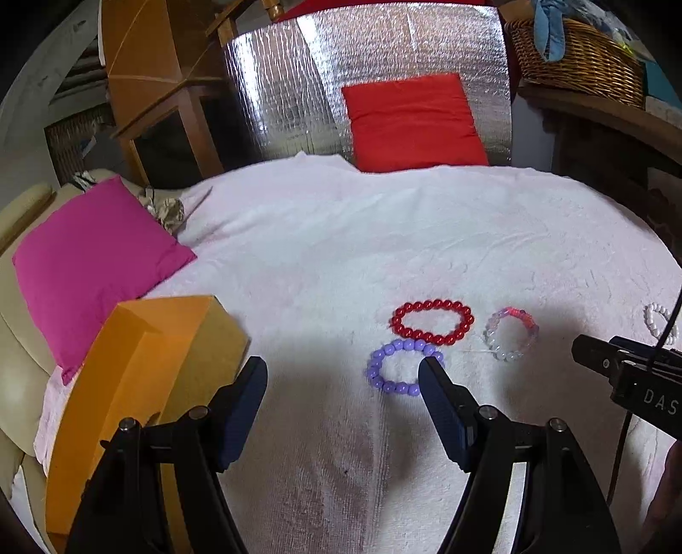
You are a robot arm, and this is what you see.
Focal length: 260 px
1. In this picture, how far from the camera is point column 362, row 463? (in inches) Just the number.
5.7
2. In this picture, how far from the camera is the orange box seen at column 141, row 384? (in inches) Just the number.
8.7
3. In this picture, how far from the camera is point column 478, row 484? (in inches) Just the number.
1.7
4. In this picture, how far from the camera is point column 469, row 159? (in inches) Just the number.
24.1
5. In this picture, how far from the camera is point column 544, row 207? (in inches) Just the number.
12.9
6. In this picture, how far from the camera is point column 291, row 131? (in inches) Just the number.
32.7
